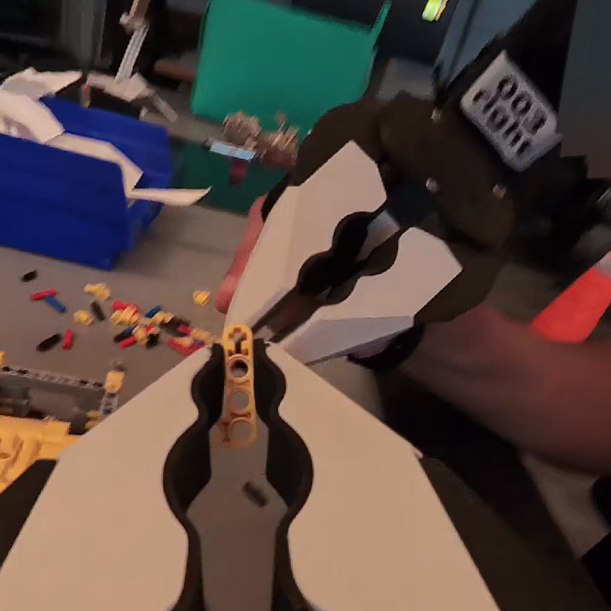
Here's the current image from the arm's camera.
From the camera's viewpoint, the farther of pixel (469, 194) and pixel (589, 416) is pixel (589, 416).
Between pixel (3, 295) and pixel (350, 563), the lens is nearest to pixel (350, 563).
From the viewpoint of this photo, pixel (119, 423) is four inches away.
From pixel (350, 563) to pixel (119, 423) it is two inches.
The distance between the camera and pixel (310, 108) comes out to fifty-seven inches.
The z-distance from the camera to pixel (100, 324) is eighteen inches.
The actual distance between pixel (589, 416) and pixel (469, 194) is close to nine inches.
